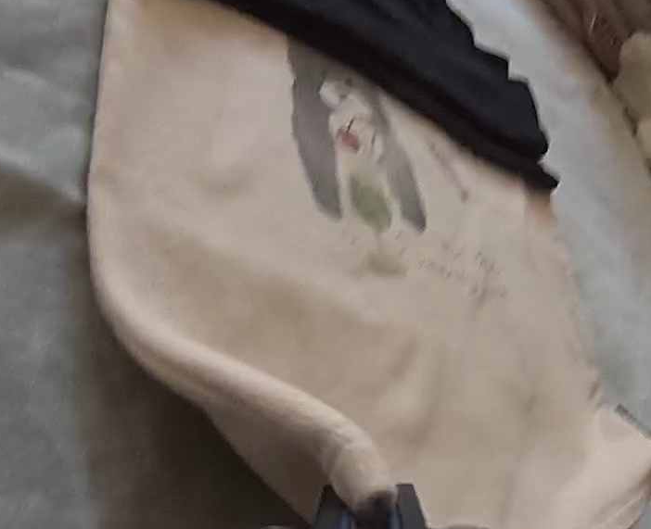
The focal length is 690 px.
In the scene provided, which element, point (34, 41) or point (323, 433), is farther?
point (34, 41)

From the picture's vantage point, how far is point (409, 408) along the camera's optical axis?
11.03 inches

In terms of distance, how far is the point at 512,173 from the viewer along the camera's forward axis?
1.615ft

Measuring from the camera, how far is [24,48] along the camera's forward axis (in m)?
0.21

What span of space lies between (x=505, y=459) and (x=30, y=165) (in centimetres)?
24.8

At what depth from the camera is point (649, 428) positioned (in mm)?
500

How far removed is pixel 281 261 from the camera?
26.1 cm

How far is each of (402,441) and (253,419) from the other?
119 mm

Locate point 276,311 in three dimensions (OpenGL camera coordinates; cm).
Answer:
(-1.7, -1.7, -24.8)

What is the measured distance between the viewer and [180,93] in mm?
263

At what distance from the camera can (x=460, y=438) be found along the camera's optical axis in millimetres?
297

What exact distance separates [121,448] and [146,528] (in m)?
0.02

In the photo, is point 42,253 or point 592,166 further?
point 592,166

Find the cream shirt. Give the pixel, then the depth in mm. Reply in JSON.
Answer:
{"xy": [372, 295], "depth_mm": 296}

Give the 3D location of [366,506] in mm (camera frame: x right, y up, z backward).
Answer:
(9, -54, -148)

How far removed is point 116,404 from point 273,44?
21.0 cm

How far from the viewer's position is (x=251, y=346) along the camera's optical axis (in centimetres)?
23.1
